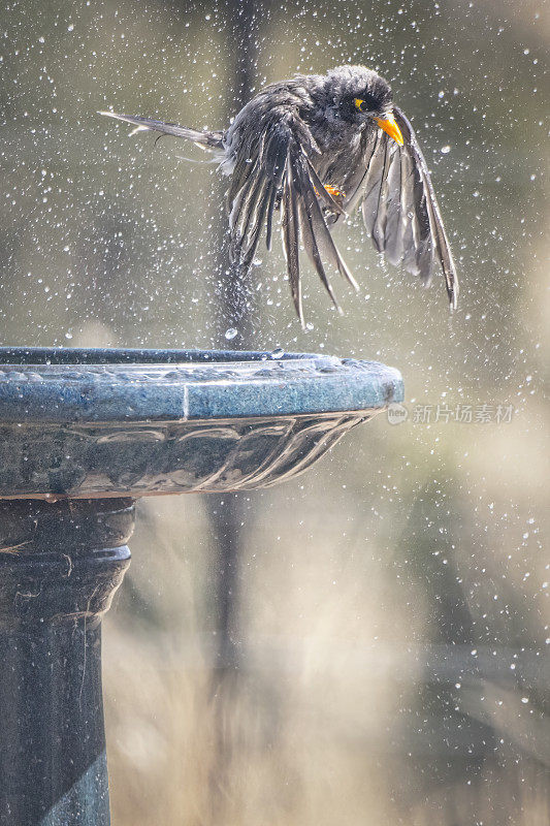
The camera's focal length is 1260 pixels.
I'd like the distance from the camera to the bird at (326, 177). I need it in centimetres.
Approximately 76.8 cm
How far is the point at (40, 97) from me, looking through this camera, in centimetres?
Approximately 90.8 cm
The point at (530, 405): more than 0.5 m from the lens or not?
Yes
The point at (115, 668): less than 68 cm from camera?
No
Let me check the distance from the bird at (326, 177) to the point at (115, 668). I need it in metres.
Approximately 0.358 m
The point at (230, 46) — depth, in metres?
Approximately 0.883 m
